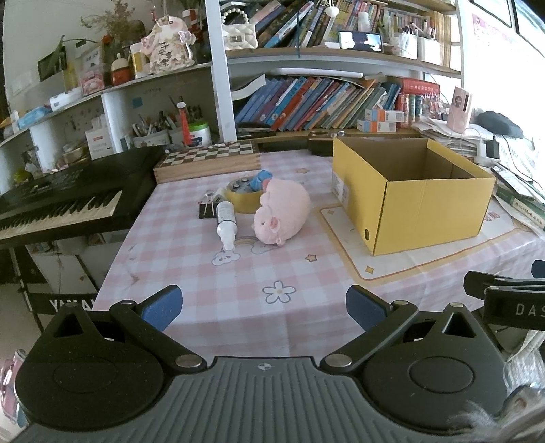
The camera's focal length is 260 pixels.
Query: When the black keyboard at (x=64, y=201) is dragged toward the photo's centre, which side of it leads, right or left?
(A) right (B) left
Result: (A)
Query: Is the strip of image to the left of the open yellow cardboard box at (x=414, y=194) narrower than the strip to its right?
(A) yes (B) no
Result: (B)
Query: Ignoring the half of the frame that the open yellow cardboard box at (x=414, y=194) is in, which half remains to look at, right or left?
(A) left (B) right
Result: (A)
